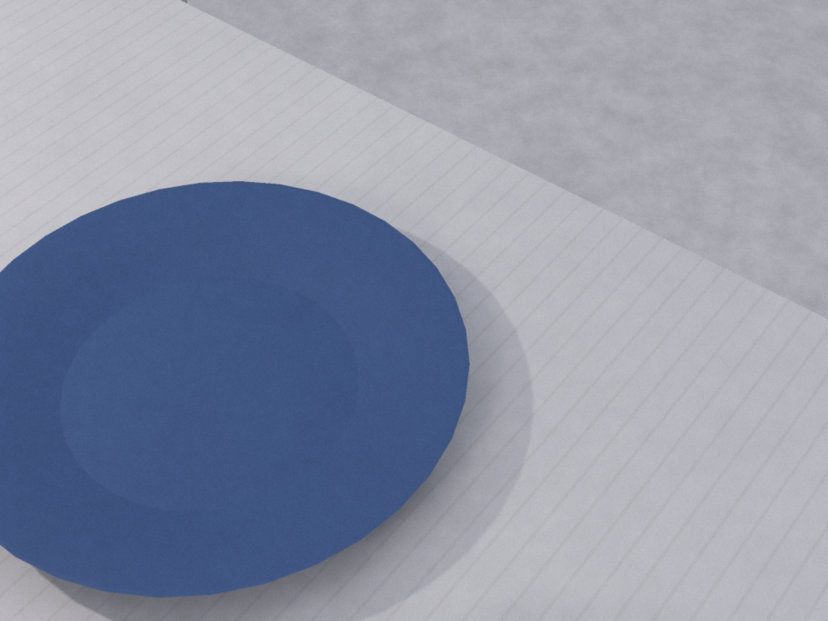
Q1. distance from camera to the spot at 431,89 (millimetres)?
A1. 2254 millimeters

Q2. Give me the depth of the spot at 403,575. Measure in millimetres.
A2. 525 millimeters

Q3. Please tell me the depth of the plate located at 218,387 as seen from the camera. Measure in millimetres.
A3. 591 millimeters

